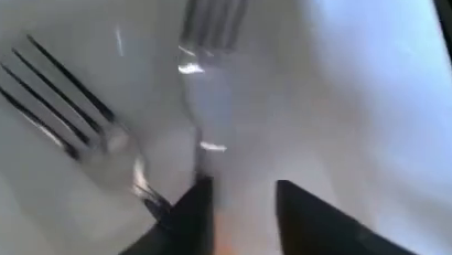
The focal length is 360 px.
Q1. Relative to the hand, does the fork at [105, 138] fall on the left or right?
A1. Left

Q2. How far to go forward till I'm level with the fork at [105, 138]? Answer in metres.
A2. 0.033 metres

